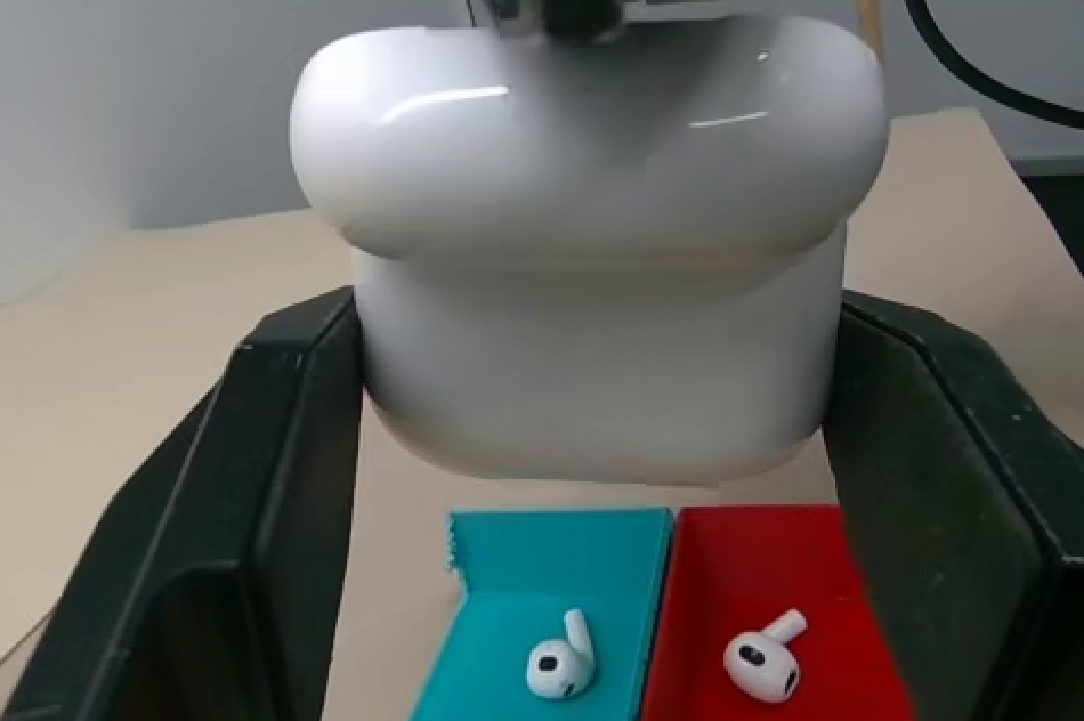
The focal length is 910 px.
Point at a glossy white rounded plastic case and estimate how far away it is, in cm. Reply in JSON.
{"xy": [594, 233], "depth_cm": 7.4}
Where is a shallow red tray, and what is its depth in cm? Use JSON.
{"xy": [745, 564], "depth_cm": 26.2}
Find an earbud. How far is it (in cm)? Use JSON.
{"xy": [761, 665], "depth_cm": 23.4}
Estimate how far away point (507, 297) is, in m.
0.09
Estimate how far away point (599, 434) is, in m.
0.09
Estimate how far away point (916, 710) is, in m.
0.07
